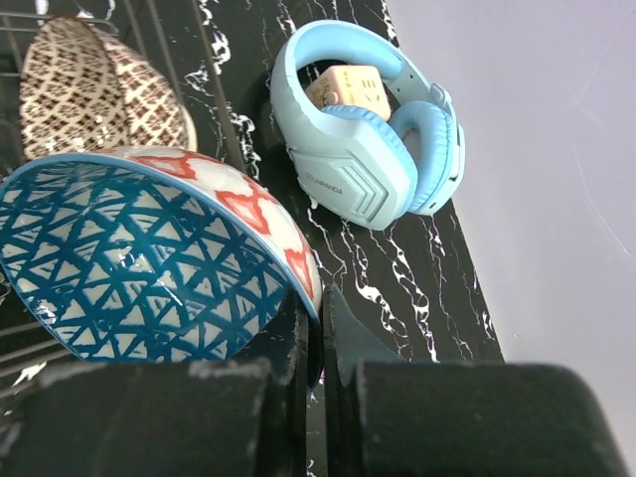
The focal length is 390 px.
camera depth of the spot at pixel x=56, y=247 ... 14.7 centimeters.
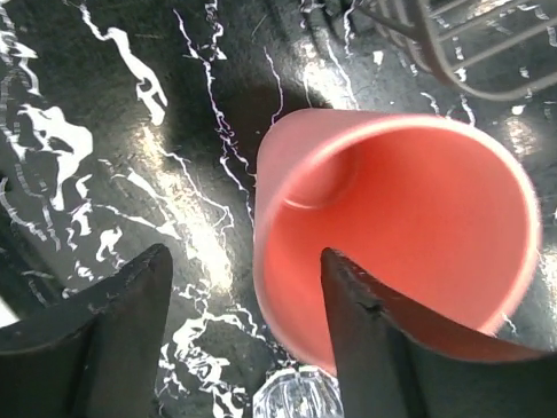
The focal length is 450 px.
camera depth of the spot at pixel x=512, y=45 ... 25.0 centimeters.
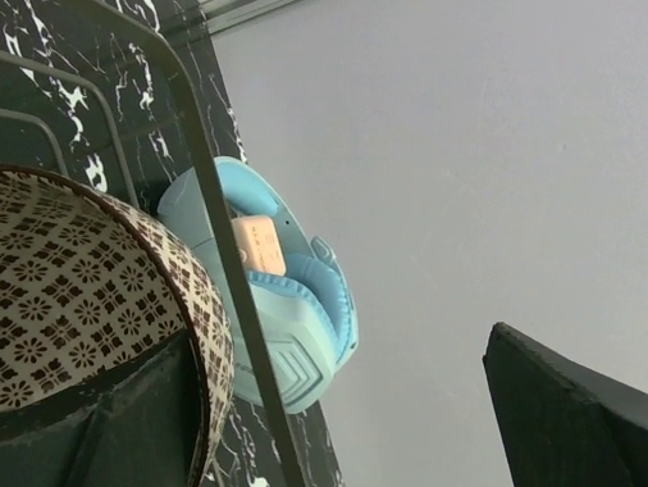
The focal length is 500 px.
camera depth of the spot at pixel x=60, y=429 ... 7.2 centimeters.
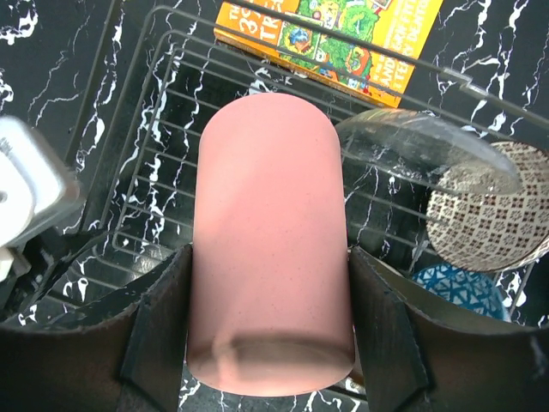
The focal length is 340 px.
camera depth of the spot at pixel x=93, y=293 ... 37.0 centimeters.
